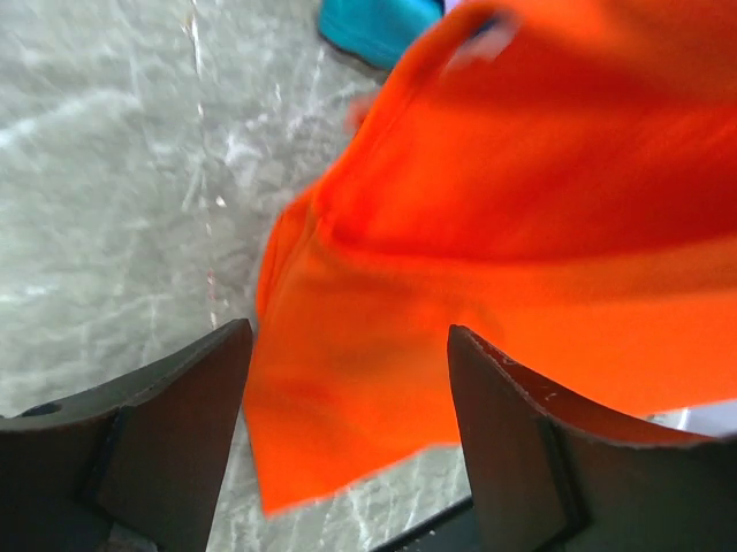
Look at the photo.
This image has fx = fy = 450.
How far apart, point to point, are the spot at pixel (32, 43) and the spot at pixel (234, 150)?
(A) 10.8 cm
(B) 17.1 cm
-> (A) 10.8 cm
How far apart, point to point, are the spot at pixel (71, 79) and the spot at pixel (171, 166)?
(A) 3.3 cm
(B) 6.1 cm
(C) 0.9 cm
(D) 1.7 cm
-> (B) 6.1 cm
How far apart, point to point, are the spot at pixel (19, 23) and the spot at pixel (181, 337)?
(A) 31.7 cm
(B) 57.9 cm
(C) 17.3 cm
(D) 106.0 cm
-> (C) 17.3 cm
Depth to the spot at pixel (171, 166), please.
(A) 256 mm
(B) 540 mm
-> (A) 256 mm
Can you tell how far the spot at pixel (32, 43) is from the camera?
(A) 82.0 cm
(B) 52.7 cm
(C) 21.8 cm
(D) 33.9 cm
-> (C) 21.8 cm
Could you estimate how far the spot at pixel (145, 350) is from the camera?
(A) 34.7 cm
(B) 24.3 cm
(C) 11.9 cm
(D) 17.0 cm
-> (B) 24.3 cm
